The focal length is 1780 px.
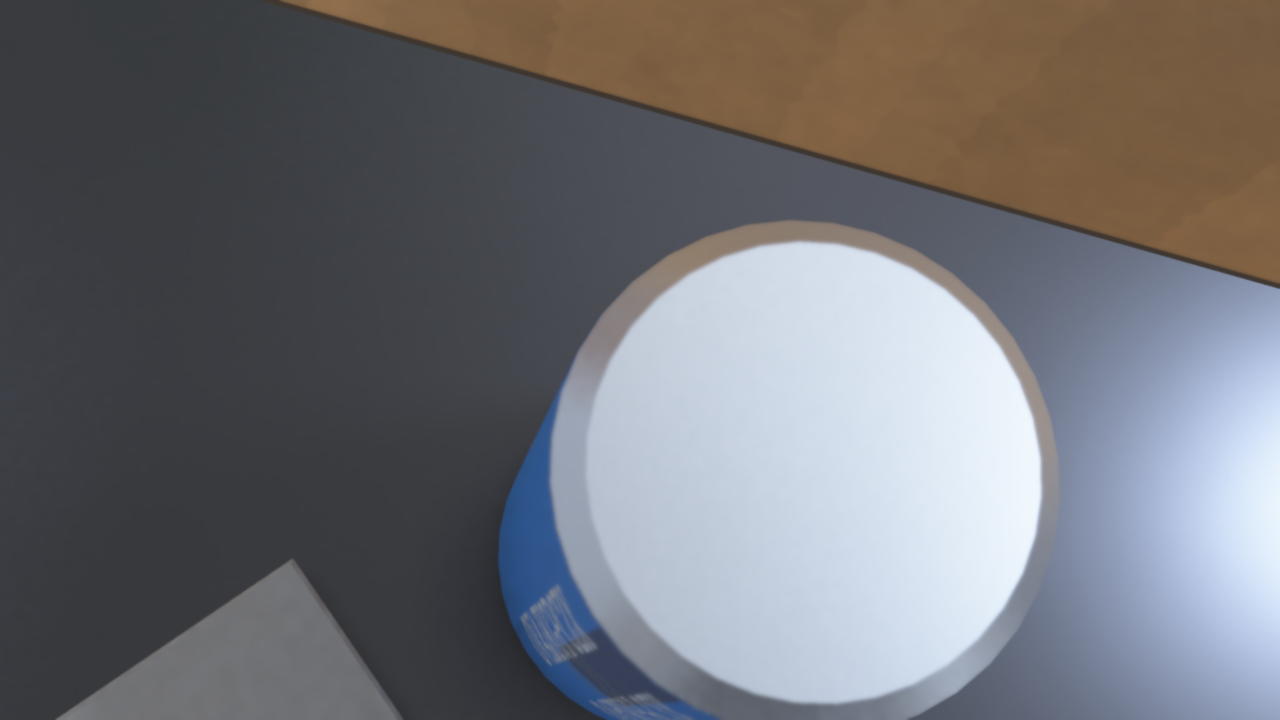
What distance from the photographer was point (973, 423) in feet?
0.739

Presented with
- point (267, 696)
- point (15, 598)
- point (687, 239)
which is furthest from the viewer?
point (687, 239)

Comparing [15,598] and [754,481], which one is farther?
[15,598]

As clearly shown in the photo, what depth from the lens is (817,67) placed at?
36.42 inches

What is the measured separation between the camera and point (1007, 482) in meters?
0.224

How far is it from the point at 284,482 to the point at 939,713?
0.132m

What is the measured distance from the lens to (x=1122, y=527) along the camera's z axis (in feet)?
1.159

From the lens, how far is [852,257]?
0.228m

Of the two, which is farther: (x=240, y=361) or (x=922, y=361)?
(x=240, y=361)

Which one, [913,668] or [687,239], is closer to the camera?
[913,668]

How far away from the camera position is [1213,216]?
989mm

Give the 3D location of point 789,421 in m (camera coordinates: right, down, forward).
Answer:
(0.019, 0.008, 0.222)

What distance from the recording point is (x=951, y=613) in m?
0.220

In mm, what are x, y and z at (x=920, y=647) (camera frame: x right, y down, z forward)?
(35, 35, 219)

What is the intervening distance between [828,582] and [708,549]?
15 mm

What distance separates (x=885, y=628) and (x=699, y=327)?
1.72 inches

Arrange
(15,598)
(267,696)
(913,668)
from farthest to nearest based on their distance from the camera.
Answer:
(15,598), (267,696), (913,668)

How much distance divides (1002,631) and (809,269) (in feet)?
0.169

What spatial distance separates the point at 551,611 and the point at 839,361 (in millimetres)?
62

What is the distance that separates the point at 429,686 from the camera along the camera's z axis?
32.9cm

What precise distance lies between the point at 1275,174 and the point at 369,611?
711 mm

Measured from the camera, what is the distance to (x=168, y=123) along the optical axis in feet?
1.128

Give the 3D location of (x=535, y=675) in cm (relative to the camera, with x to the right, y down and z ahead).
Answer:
(-2.0, 5.9, 33.2)
